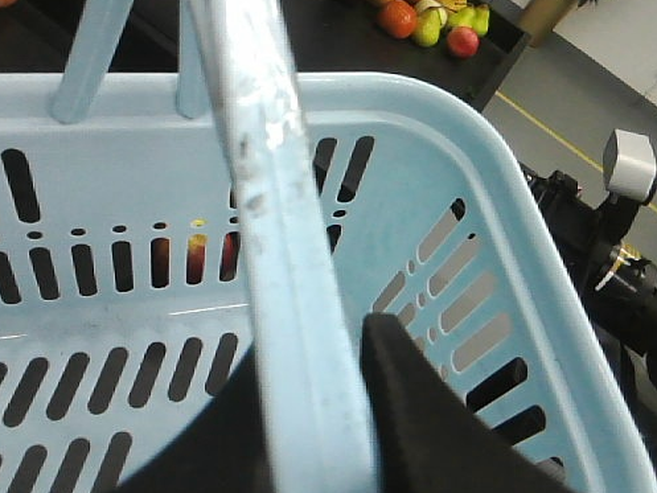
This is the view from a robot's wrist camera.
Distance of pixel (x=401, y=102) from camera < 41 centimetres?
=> Yes
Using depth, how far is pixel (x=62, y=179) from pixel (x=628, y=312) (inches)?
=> 14.6
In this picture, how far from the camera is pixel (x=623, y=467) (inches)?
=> 7.8
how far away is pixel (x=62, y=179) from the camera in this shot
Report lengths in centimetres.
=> 25.3
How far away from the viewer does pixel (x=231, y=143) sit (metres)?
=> 0.099
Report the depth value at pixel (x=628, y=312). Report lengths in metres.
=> 0.450
